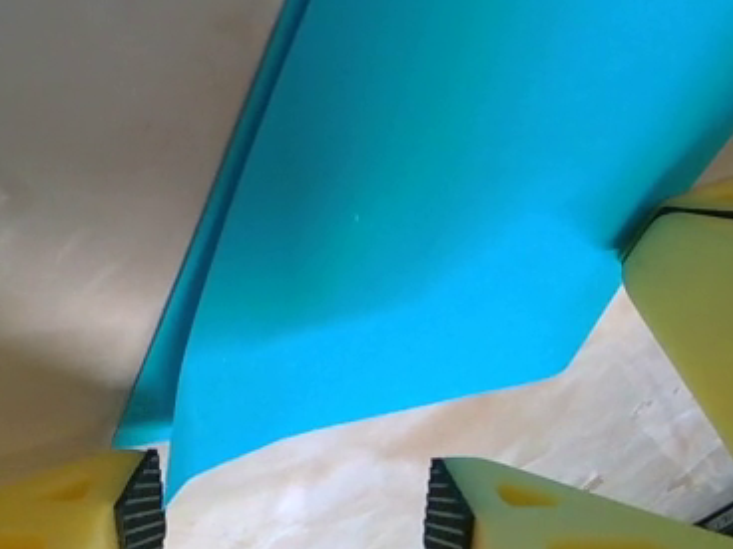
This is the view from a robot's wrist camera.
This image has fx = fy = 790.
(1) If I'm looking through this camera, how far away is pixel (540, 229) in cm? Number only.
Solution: 12.3
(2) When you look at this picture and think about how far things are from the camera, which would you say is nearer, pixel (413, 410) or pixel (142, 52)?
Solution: pixel (142, 52)
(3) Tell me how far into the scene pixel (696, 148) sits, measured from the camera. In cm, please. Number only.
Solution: 13.5
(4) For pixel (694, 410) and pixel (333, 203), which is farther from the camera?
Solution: pixel (694, 410)
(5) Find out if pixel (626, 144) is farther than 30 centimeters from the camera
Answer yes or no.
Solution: no
